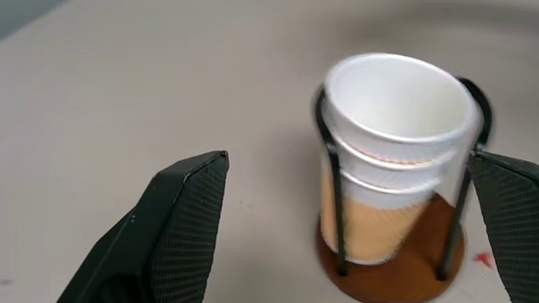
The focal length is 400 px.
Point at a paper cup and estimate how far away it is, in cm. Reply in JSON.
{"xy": [399, 109], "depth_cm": 22.6}
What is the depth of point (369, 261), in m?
0.24
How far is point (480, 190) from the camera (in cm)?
10.0
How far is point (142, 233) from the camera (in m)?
0.06
